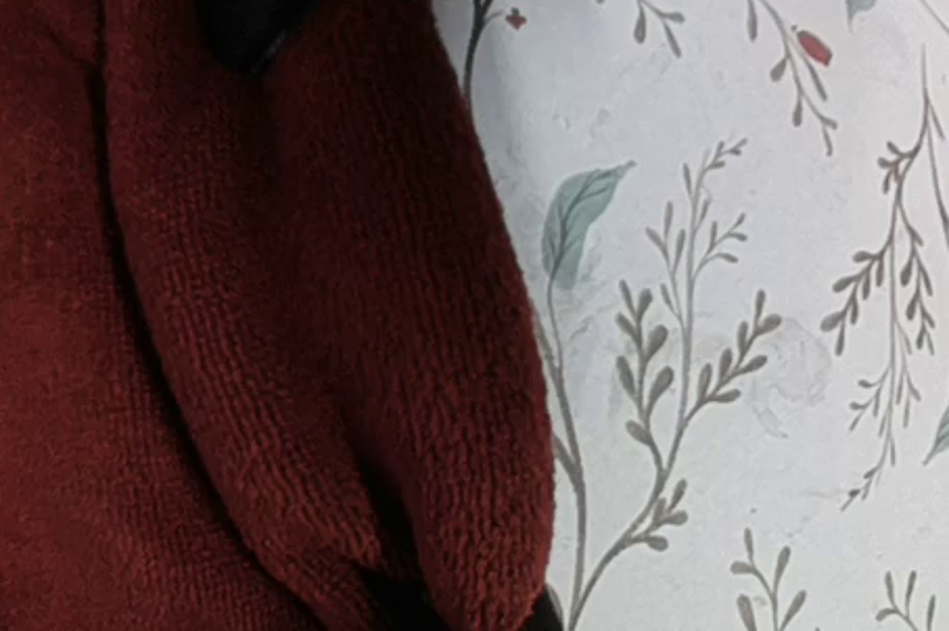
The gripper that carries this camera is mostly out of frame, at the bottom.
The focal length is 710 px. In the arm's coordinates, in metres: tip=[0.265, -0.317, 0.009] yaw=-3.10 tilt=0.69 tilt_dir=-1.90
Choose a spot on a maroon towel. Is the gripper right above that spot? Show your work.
Maroon towel: at (176, 322)
Spot straight below the gripper: (462, 585)
Gap right in the picture: about -0.041 m
Gap up in the picture: about 0.040 m
Picture right, in the arm's axes = (cos(yaw), sin(yaw)) = (cos(-3.10), sin(-3.10)) = (-0.999, -0.042)
Picture up, in the arm's axes = (-sin(yaw), cos(yaw)) = (0.042, -0.999)
Move = gap right * picture right + gap up * picture up = -0.041 * (-0.999, -0.042) + 0.040 * (0.042, -0.999) = (0.043, -0.038) m
Goal = tip + move = (0.265, -0.317) + (0.043, -0.038) = (0.308, -0.355) m
Length of the move = sqrt(0.043^2 + (-0.038)^2) = 0.057 m
Lined up (within 0.02 m)? 0.057 >= 0.02, so no
